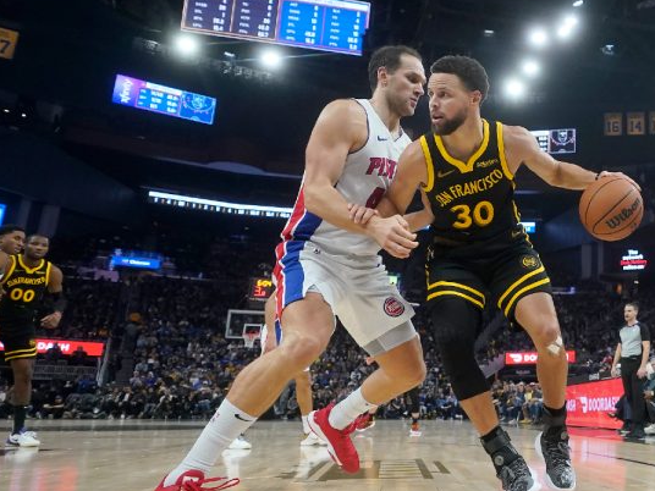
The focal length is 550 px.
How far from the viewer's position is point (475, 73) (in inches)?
116

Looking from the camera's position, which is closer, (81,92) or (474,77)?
(474,77)

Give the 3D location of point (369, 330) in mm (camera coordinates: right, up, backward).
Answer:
(224, -446, -2898)

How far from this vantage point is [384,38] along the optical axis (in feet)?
66.3

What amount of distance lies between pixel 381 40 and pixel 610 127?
13976mm

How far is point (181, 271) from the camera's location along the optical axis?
28422 mm

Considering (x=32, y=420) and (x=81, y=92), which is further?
(x=81, y=92)

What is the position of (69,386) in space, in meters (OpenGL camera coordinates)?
(-7.56, -4.16, -16.84)

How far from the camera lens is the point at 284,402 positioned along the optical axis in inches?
677

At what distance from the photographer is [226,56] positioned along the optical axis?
24.7m

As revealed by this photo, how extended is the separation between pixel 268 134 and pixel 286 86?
2.52 meters

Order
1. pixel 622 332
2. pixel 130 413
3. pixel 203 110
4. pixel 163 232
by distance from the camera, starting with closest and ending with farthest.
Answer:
pixel 622 332, pixel 130 413, pixel 203 110, pixel 163 232

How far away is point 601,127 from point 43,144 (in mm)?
25697

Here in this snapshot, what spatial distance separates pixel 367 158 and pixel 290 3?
1682cm

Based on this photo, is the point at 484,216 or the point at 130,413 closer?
the point at 484,216

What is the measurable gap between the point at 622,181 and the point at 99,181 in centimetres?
2692

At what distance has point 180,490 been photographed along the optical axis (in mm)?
2018

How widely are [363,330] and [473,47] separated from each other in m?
20.6

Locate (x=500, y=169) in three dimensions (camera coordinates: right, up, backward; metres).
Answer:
(0.92, 0.41, -2.89)

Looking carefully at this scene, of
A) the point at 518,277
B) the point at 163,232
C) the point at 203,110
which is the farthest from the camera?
the point at 163,232

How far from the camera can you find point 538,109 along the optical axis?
27677 millimetres

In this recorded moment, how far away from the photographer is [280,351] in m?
2.29

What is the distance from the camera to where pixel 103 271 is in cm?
2643
